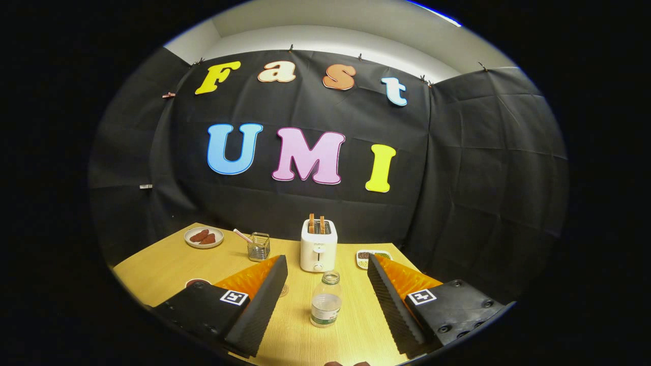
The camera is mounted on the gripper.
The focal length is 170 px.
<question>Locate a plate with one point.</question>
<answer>(204, 236)</answer>
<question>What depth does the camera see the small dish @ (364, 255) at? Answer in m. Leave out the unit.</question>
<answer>0.641</answer>
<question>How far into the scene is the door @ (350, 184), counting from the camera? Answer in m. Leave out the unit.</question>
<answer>not in view</answer>
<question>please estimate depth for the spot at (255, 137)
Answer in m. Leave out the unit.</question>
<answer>0.748</answer>
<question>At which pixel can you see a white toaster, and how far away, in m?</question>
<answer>(318, 245), 0.491 m</answer>
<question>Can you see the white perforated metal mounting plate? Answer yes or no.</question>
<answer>no</answer>
